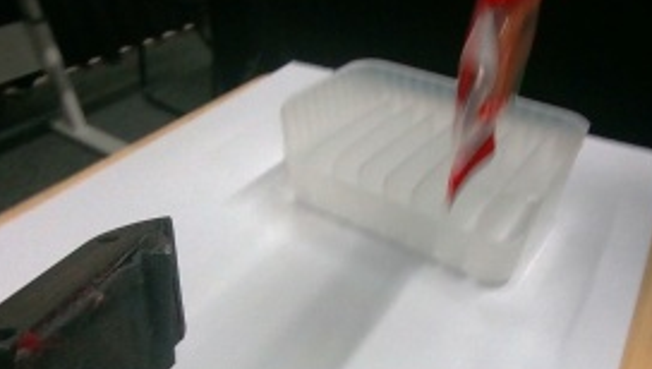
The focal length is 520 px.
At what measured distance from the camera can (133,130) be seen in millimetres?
1987

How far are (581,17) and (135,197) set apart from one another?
90.5 centimetres

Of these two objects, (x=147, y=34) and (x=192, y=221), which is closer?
(x=192, y=221)

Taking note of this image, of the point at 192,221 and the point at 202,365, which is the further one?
the point at 192,221

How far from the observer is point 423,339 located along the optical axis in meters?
0.352

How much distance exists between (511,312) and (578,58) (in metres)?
0.849

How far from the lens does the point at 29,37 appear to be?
174.7 cm

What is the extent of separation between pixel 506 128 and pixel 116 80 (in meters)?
2.204

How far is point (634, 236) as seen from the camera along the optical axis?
42.7 cm

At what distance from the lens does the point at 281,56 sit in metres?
1.535

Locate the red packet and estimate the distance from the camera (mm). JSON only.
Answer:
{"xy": [490, 53], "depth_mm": 225}

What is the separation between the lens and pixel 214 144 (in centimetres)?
58.1

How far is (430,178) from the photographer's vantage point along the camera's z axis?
1.335 ft

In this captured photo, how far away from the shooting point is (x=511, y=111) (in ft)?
1.475

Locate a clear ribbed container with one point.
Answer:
(403,171)

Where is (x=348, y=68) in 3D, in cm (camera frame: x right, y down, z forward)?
(2.4, -11.3, 52.1)

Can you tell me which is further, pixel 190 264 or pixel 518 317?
pixel 190 264

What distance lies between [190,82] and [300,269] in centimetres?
201.7

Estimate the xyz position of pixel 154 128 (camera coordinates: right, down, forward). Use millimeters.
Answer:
(-614, -199, 1985)
